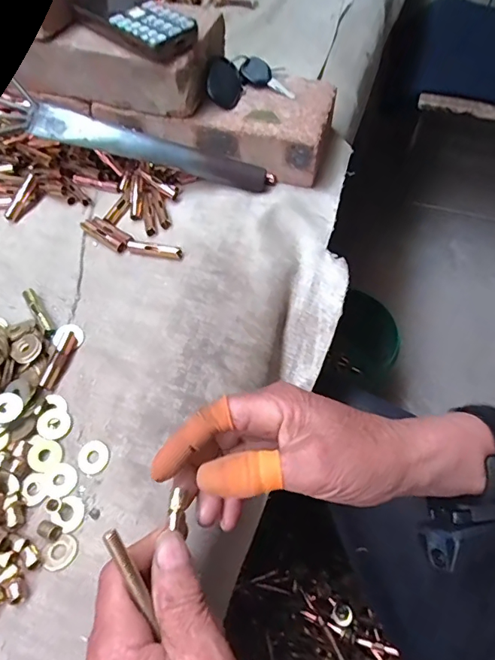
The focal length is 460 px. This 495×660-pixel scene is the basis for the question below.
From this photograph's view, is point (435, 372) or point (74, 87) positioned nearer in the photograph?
point (74, 87)

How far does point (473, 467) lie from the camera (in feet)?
0.891

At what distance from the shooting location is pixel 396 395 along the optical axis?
906 millimetres

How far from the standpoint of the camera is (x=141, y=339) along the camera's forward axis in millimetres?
354

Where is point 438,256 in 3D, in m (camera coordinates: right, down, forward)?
(0.457, -0.175, 1.094)

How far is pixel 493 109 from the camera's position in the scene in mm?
784

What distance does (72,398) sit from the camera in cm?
32.8

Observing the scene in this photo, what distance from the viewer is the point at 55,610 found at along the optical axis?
0.851ft

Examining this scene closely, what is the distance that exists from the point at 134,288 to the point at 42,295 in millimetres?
74

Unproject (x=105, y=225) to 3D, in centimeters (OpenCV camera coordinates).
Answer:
(-12.7, -9.4, 41.1)

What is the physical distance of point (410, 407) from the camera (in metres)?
0.905

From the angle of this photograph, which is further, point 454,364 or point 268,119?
point 454,364

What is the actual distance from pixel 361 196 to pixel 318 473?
0.942 metres

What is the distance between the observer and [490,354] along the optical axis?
3.146ft

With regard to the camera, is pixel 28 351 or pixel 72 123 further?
pixel 72 123

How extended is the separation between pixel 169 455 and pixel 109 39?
356 millimetres

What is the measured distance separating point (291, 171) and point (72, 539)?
1.165ft

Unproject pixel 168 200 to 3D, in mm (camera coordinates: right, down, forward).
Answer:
(-74, -121, 429)

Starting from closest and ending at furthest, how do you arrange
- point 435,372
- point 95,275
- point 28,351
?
point 28,351 < point 95,275 < point 435,372

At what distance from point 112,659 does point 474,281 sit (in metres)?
1.134

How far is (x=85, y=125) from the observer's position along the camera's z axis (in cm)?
40.8

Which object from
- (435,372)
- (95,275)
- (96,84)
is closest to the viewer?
(95,275)

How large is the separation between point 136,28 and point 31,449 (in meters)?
0.346
